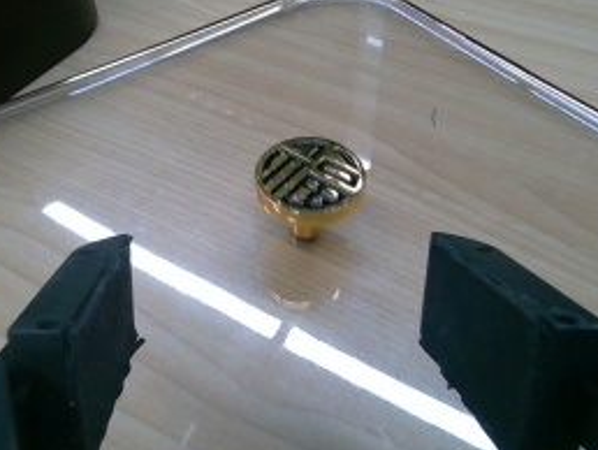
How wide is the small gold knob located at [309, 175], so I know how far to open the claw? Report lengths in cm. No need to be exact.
3 cm
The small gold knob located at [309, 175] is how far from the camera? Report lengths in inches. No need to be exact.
6 in
